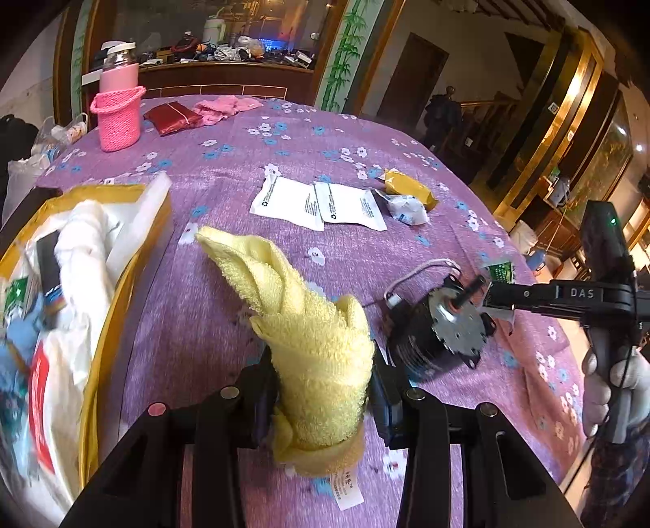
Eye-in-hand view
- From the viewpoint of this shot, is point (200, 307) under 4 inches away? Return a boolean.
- False
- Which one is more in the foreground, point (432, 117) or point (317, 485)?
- Point (317, 485)
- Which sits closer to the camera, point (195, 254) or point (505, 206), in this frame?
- Point (195, 254)
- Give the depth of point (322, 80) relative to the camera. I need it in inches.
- Roughly 39.8 inches
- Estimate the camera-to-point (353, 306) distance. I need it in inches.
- Roughly 4.1 inches
